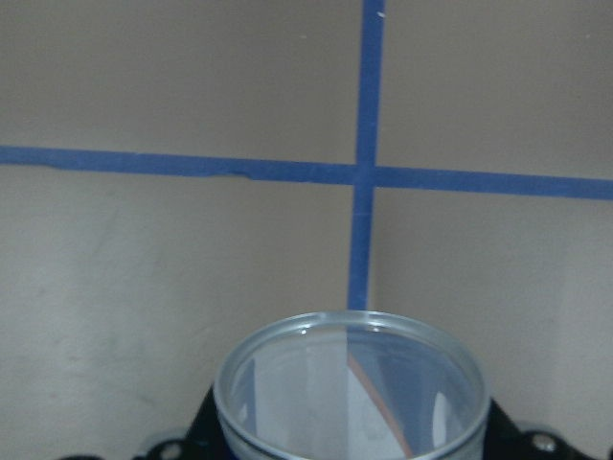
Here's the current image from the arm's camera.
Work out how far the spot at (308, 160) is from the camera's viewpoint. 21.5 cm
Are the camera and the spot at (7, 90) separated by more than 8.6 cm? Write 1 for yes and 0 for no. 1
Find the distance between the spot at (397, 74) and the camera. 20.9 cm
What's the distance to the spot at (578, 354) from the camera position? 23.4 cm
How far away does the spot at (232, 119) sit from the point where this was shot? 21.2 cm
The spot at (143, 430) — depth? 24.0 cm
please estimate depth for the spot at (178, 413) 23.8 cm
